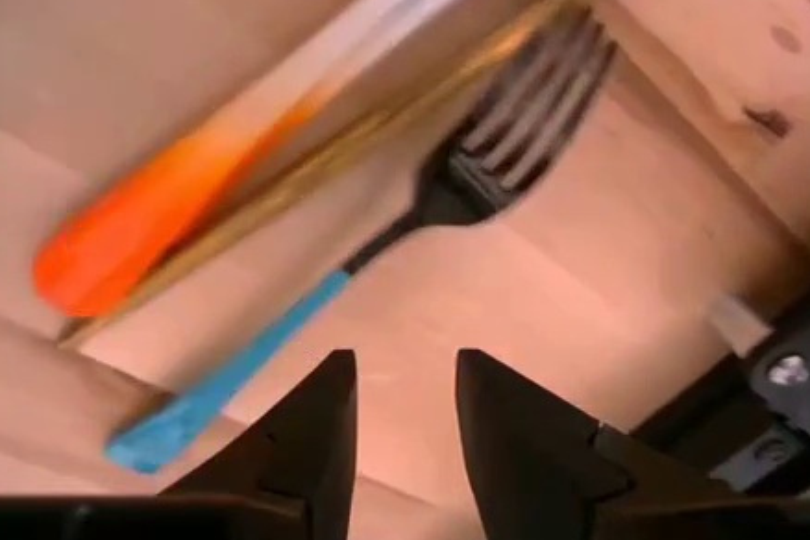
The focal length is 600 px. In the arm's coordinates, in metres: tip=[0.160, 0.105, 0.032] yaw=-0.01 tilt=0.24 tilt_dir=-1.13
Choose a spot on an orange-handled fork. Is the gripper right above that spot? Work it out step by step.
Orange-handled fork: at (93, 263)
Going straight down, the gripper lands at: (382, 243)
Gap right in the picture ≈ -0.066 m
Gap up in the picture ≈ 0.003 m
Picture right, in the arm's axes = (cos(yaw), sin(yaw)) = (cos(-0.01), sin(-0.01)) = (1.000, -0.010)
Picture up, in the arm's axes = (-sin(yaw), cos(yaw)) = (0.010, 1.000)
Move = gap right × picture right + gap up × picture up = -0.066 × (1.000, -0.010) + 0.003 × (0.010, 1.000) = (-0.066, 0.004) m
Goal = tip + move = (0.160, 0.105) + (-0.066, 0.004) = (0.094, 0.109) m
Distance to move = √((-0.066)² + 0.004²) = 0.066 m
Lined up (within 0.02 m)? 0.066 ≥ 0.02, so no
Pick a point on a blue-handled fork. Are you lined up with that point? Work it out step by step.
Blue-handled fork: at (500, 150)
Going straight down, the gripper lands at: (382, 243)
Gap right in the picture ≈ 0.026 m
Gap up in the picture ≈ 0.024 m
Picture right, in the arm's axes = (cos(yaw), sin(yaw)) = (cos(-0.01), sin(-0.01)) = (1.000, -0.010)
Picture up, in the arm's axes = (-sin(yaw), cos(yaw)) = (0.010, 1.000)
Move = gap right × picture right + gap up × picture up = 0.026 × (1.000, -0.010) + 0.024 × (0.010, 1.000) = (0.026, 0.024) m
Goal = tip + move = (0.160, 0.105) + (0.026, 0.024) = (0.186, 0.129) m
Distance to move = √(0.026² + 0.024²) = 0.035 m
Lined up (within 0.02 m)? 0.035 ≥ 0.02, so no
